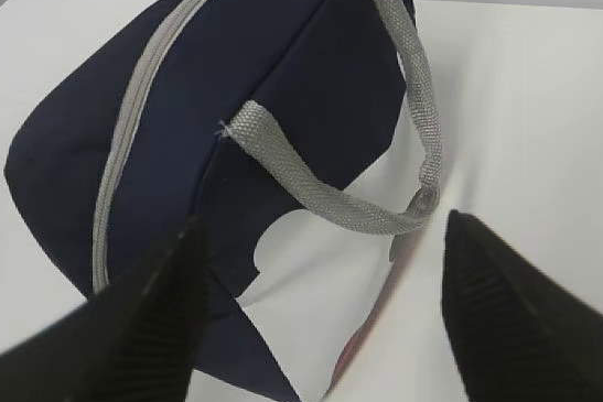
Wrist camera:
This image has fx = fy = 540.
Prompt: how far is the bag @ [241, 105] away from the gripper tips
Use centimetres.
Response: Estimated at 10.8 cm.

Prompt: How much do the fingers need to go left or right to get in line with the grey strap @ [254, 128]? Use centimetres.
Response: My estimate is 2.6 cm left.

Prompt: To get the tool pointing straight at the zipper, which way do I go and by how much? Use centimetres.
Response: 7.0 cm left and 1.3 cm up in the end effector's frame.

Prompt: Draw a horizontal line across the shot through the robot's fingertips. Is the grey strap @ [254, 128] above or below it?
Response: In the shot, the grey strap @ [254, 128] is above the robot's fingertips.

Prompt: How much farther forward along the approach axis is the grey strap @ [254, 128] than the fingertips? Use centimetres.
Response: 9.7 cm forward.

